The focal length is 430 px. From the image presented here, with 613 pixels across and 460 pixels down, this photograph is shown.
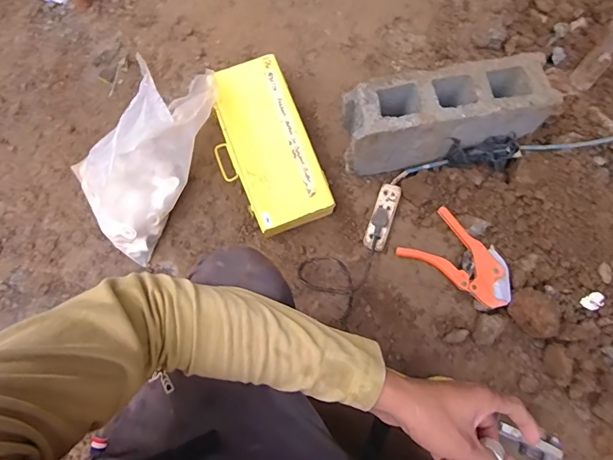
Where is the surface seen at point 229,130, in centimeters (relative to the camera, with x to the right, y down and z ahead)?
(-16.2, -20.7, 88.7)

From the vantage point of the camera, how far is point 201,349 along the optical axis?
0.371m

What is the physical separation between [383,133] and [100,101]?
707mm

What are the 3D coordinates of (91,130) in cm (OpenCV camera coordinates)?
(-51.1, -23.5, 101.0)

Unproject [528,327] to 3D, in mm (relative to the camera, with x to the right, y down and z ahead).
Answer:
(410, 180, 785)

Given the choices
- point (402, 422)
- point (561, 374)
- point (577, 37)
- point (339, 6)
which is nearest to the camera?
point (402, 422)

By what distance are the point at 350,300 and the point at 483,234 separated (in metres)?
0.301

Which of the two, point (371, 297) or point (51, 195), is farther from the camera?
point (51, 195)

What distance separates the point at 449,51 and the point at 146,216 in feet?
2.631

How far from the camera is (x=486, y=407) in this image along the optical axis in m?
0.378

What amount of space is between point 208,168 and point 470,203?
22.51 inches

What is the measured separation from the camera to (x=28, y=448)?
0.759ft

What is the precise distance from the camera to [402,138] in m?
0.800

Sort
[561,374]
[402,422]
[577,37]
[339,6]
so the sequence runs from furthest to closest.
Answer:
[339,6] → [577,37] → [561,374] → [402,422]

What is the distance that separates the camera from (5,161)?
999mm

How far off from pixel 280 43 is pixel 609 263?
33.15 inches

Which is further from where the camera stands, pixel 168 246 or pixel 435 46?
pixel 435 46

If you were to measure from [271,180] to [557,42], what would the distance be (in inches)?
28.51

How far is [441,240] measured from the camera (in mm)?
868

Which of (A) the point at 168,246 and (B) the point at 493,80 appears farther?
(A) the point at 168,246

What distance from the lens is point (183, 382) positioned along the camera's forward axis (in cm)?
45.2

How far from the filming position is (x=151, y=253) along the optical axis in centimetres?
91.8

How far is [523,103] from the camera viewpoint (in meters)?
0.771
